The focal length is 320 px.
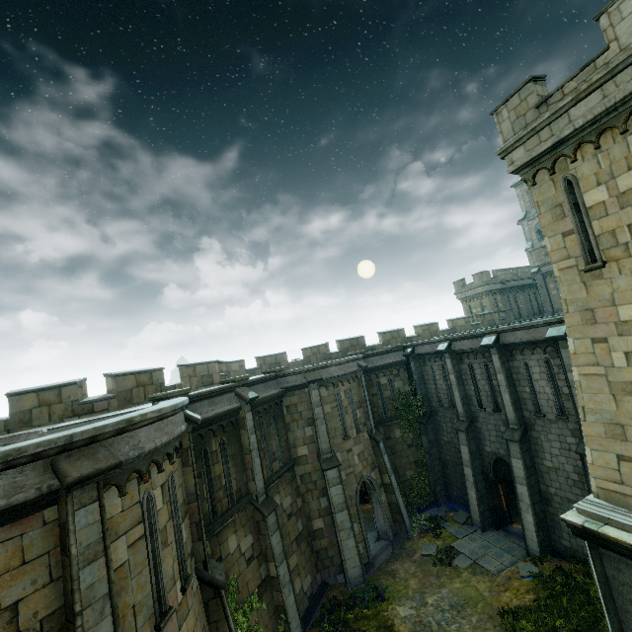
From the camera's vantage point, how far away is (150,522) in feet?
22.4

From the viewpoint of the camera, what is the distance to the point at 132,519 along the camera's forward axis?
6355 mm

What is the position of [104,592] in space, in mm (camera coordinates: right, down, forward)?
(-3556, 4650, 5305)

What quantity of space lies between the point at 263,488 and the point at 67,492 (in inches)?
367

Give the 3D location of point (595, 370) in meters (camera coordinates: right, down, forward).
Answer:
(7.25, 1.42, 8.19)

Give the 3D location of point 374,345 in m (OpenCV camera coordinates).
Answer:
(4.77, 2.37, 25.67)

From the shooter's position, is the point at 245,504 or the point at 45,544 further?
the point at 245,504

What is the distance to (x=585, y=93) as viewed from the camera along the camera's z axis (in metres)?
7.48

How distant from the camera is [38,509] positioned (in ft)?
16.5

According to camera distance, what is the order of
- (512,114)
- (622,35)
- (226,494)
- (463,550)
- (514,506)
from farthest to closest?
1. (514,506)
2. (463,550)
3. (226,494)
4. (512,114)
5. (622,35)

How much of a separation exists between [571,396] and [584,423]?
4.95m

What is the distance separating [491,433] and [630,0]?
16648 millimetres

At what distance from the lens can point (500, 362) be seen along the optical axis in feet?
50.1

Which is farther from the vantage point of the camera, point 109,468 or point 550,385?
point 550,385

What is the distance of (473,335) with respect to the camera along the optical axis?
1672 centimetres

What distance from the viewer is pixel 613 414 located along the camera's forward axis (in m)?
7.90

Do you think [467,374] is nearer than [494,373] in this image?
No

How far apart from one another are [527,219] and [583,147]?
5128cm

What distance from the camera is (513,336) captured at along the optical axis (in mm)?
14719

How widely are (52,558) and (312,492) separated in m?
12.7

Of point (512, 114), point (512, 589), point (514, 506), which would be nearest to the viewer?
point (512, 114)

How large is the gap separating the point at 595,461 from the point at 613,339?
3303mm

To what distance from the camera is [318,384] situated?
55.0 feet
